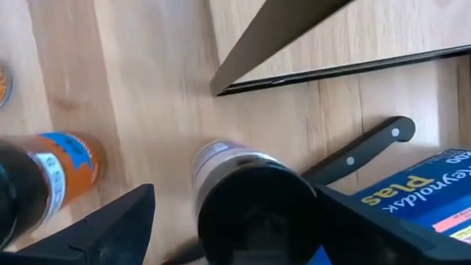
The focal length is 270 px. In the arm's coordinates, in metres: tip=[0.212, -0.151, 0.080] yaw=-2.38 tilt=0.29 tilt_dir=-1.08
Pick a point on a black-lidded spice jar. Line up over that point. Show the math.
Black-lidded spice jar: at (258, 218)
Going straight down, the gripper lands at: (234, 194)
Gap right in the image ≈ 0.004 m
Gap up in the image ≈ -0.003 m
Image right, in the arm's axes = (cos(yaw), sin(yaw)) = (cos(-2.38), sin(-2.38)) = (-0.724, -0.690)
Image up, in the arm's axes = (-sin(yaw), cos(yaw)) = (0.690, -0.724)
Move = gap right × image right + gap up × image up = 0.004 × (-0.724, -0.690) + (-0.003) × (0.690, -0.724) = (-0.005, -0.001) m
New position = tip + move = (0.212, -0.151) + (-0.005, -0.001) = (0.207, -0.152) m
Length of the move = √((-0.005)² + (-0.001)²) = 0.005 m
Lined up to begin with (within 0.02 m)? 0.005 < 0.02, so yes
